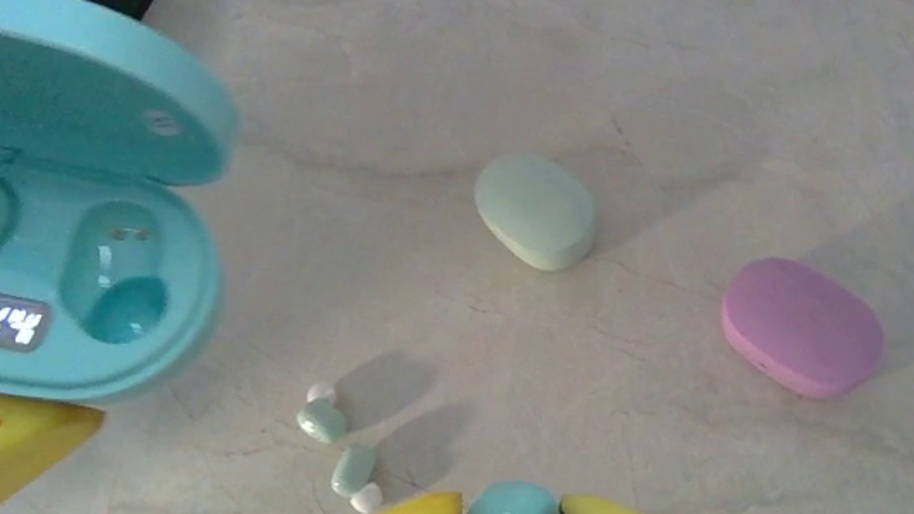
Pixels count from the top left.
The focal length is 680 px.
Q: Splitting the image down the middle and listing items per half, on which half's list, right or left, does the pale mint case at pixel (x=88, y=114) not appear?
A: right
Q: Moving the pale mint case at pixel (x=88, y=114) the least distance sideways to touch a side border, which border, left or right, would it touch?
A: left
